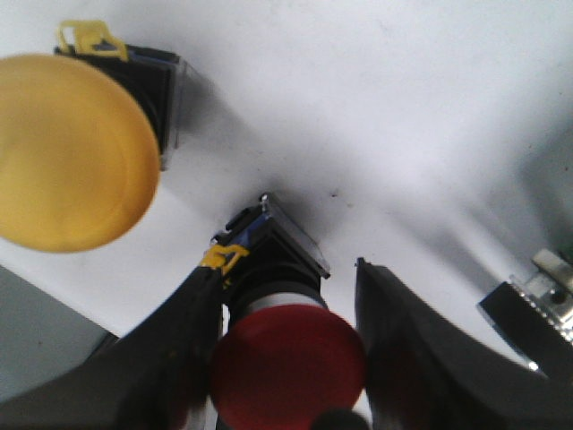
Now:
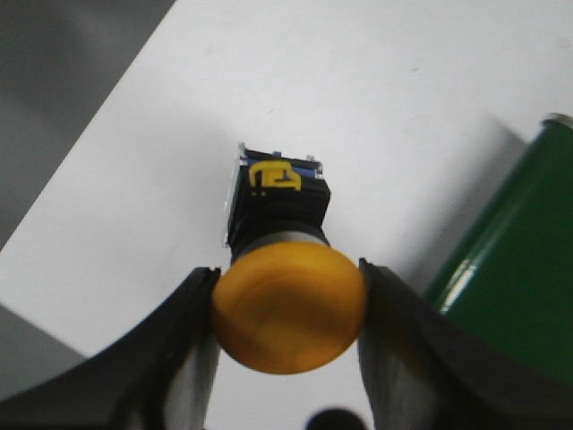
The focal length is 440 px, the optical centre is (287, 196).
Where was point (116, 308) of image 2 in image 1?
out of view
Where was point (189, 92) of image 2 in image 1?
out of view
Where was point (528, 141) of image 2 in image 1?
out of view
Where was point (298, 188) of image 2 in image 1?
moved
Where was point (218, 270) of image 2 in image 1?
on the gripper
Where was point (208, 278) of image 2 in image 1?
on the gripper
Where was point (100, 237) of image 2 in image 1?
out of view
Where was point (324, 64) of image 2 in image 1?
out of view
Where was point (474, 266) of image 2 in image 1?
out of view
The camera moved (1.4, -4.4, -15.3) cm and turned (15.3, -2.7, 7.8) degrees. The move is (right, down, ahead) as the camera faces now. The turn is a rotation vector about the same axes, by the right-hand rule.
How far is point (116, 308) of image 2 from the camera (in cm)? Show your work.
In image 1: out of view, so can't triangulate
Estimated depth ≈ 30.7 cm
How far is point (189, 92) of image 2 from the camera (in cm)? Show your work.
In image 1: out of view, so can't triangulate
Estimated depth ≈ 29.5 cm
